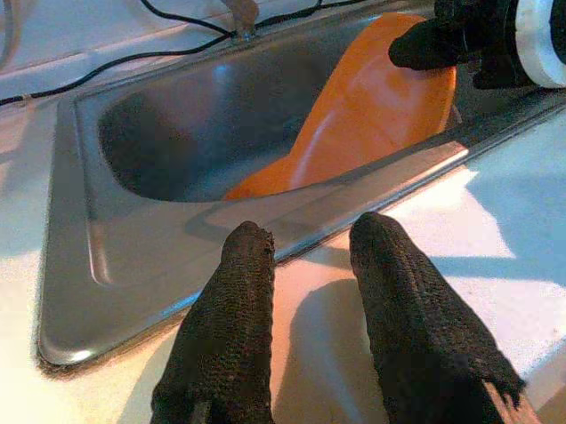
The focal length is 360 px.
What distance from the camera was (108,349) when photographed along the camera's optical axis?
10.2 centimetres

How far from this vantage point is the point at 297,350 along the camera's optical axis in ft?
0.320

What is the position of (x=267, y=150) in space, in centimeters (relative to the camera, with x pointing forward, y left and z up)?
(53.8, 2.2, 9.1)

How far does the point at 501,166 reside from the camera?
15.6 centimetres

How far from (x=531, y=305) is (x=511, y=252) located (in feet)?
0.071

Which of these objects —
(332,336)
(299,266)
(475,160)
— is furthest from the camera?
(475,160)

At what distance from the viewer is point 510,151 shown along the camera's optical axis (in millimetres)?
164

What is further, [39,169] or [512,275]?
[39,169]

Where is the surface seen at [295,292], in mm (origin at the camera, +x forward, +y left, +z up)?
(113, -4, -26)

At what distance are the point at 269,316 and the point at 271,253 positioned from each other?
2.7 cm

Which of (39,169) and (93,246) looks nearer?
(93,246)

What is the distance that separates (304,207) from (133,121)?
0.334 meters

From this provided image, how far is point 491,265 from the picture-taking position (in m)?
0.114

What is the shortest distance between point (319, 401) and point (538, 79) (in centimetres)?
17.8

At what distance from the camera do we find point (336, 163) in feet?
0.908

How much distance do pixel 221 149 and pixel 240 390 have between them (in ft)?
1.532

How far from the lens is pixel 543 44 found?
0.522 ft

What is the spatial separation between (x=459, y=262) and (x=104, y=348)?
111 millimetres

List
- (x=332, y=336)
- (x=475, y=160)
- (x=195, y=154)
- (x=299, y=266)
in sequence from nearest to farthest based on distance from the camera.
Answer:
(x=332, y=336) < (x=299, y=266) < (x=475, y=160) < (x=195, y=154)

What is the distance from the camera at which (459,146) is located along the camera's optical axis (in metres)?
0.166

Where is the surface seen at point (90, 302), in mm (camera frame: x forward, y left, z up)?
(117, 62, -30)

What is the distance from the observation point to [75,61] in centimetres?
46.3

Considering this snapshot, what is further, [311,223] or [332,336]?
[311,223]
